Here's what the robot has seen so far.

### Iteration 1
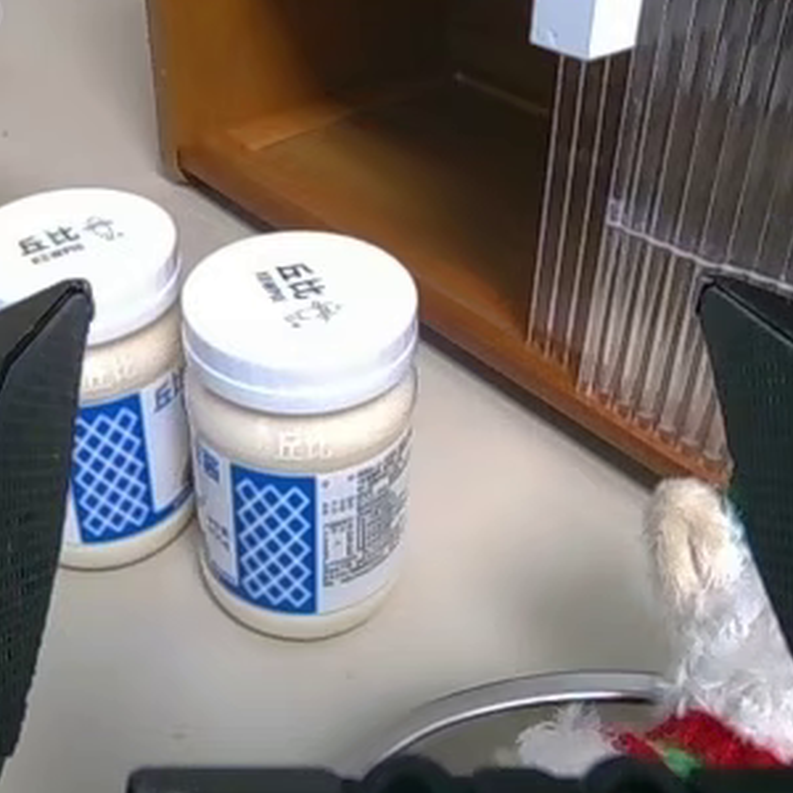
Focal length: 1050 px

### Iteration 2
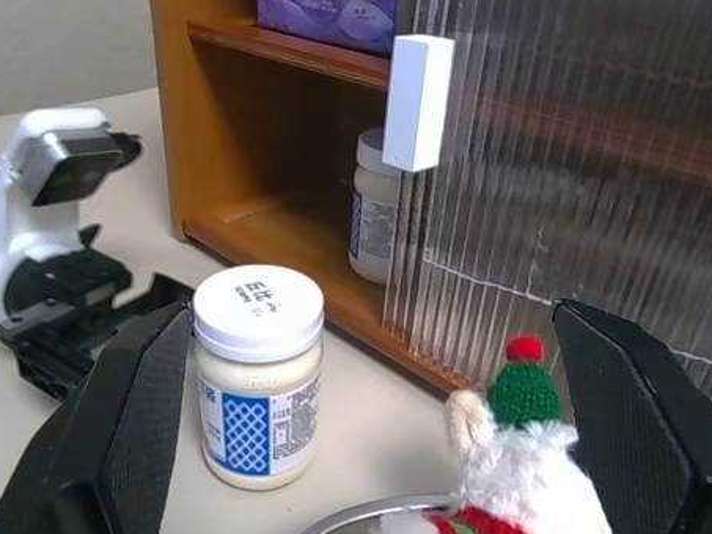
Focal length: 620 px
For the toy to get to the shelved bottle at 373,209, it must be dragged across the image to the left.
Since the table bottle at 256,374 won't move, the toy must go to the left in the image to meet it.
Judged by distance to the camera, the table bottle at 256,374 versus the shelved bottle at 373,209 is closer.
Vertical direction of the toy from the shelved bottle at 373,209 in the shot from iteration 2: down
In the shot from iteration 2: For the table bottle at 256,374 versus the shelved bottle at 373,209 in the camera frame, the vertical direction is down.
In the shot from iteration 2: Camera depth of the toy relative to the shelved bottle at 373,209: closer.
